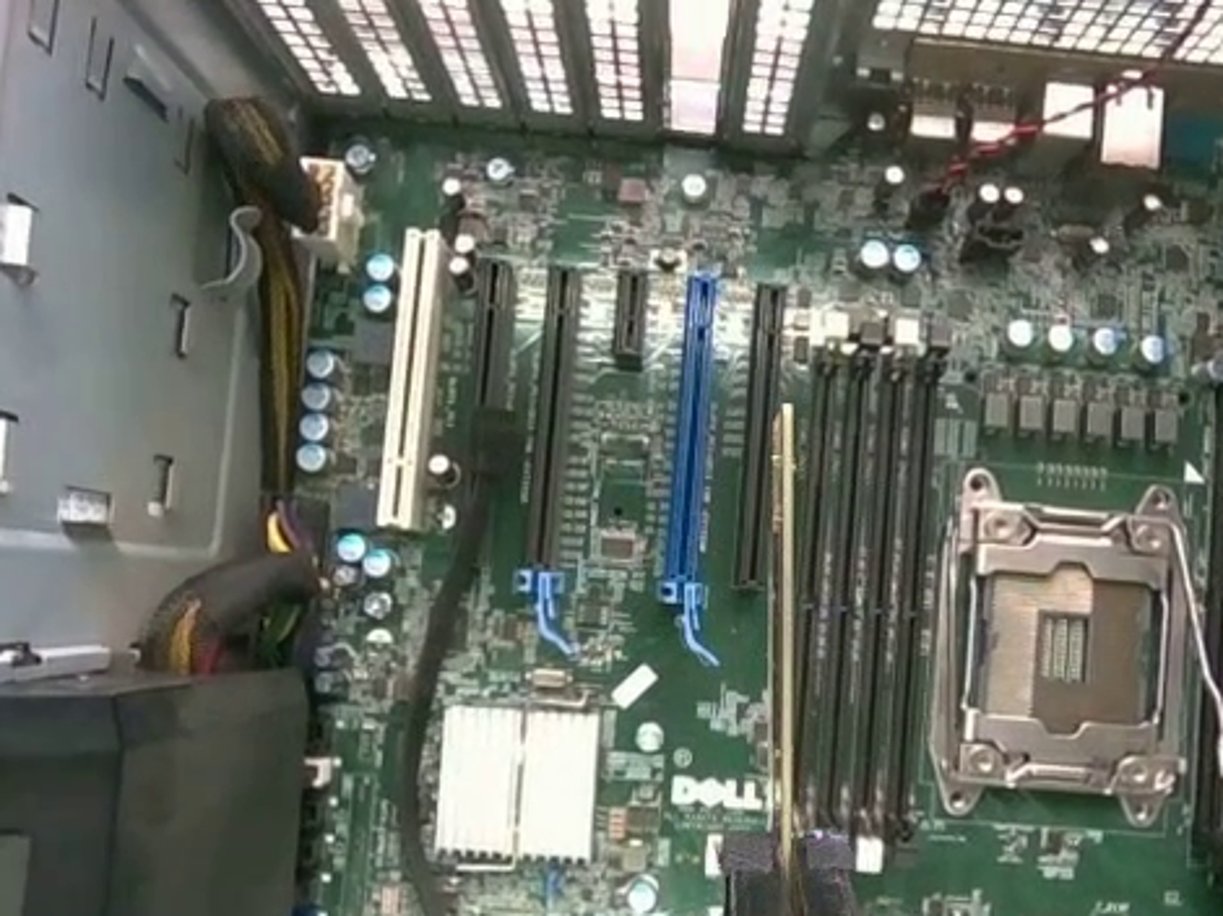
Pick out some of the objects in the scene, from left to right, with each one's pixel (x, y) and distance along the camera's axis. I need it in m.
1. black memory slot: [495, 287], 0.298 m
2. black memory slot: [547, 461], 0.297 m
3. black memory slot: [631, 305], 0.301 m
4. blue expansion slot: [680, 586], 0.294 m
5. black memory slot: [753, 521], 0.301 m
6. black memory slot: [823, 430], 0.306 m
7. black memory slot: [839, 579], 0.304 m
8. black memory slot: [886, 550], 0.305 m
9. black memory slot: [904, 729], 0.302 m
10. silver CPU socket: [1062, 636], 0.306 m

